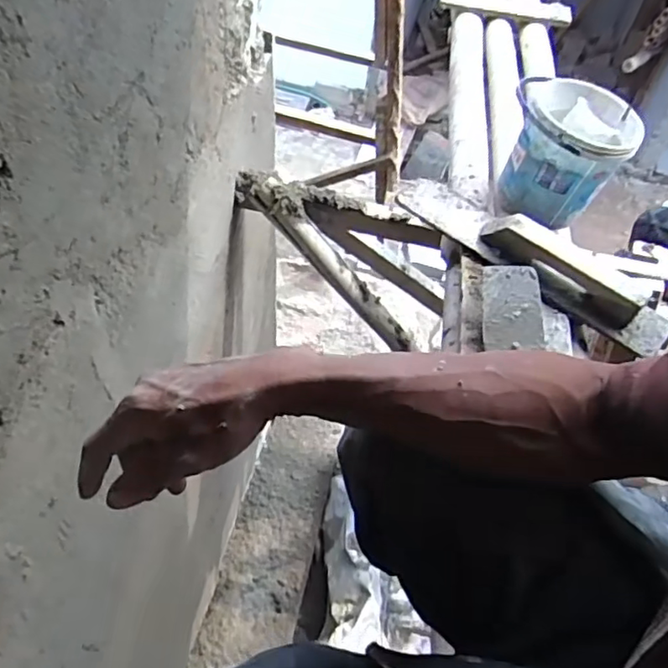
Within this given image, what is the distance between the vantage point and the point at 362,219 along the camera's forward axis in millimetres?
1217

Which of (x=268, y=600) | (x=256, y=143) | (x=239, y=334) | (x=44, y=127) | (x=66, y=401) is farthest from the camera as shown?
(x=268, y=600)

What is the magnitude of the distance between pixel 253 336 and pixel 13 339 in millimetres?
1070

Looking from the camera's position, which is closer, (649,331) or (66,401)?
(66,401)

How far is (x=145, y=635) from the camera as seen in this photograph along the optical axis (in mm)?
1169

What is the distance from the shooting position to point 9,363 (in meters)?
0.610

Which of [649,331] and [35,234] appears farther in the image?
[649,331]

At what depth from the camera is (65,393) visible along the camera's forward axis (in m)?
0.746

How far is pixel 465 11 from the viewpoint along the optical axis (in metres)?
1.655

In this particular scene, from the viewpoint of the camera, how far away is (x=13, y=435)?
652 millimetres

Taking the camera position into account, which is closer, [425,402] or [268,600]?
[425,402]

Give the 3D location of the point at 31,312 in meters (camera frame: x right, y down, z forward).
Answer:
(-0.320, -0.023, 0.629)

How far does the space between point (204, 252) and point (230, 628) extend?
1591 millimetres

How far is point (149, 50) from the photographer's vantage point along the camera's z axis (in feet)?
2.404

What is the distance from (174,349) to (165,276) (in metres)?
0.161

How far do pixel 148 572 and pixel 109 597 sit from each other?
0.103 meters

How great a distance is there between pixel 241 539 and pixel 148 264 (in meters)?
1.692

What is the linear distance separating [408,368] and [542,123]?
0.767 meters

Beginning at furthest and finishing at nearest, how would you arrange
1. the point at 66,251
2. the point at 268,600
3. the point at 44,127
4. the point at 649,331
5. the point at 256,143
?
the point at 268,600 → the point at 256,143 → the point at 649,331 → the point at 66,251 → the point at 44,127

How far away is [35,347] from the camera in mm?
653

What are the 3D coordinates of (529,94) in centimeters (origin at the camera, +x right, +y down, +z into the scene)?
(34.7, -42.4, 105.2)

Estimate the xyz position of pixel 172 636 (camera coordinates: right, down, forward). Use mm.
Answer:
(-332, 621, 1221)

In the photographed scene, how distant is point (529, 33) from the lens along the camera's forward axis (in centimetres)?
163.4
